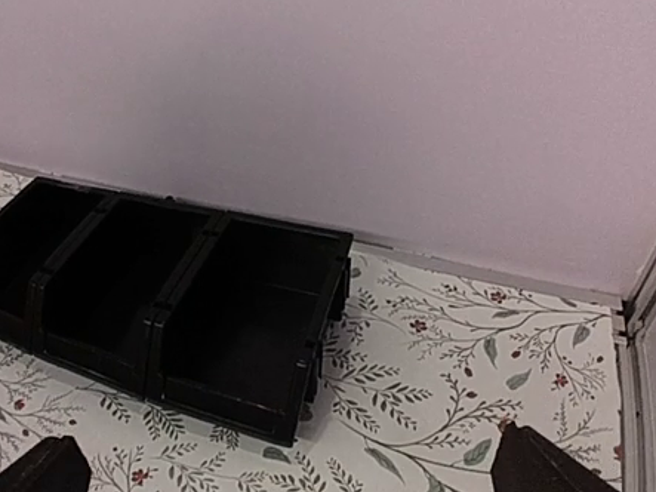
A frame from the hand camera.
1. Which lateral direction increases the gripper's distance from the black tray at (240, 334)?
Right.
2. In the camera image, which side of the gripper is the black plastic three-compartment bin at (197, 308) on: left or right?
Left.
